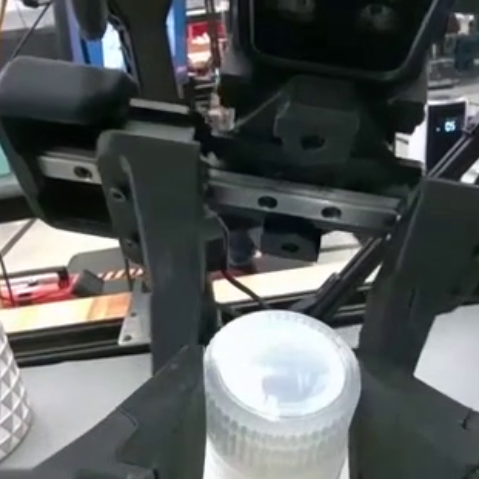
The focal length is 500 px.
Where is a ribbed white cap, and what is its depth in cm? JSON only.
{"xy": [282, 367], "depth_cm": 9.7}
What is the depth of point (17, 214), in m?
0.772
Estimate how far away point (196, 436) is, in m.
0.084
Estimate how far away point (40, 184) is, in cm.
16.3
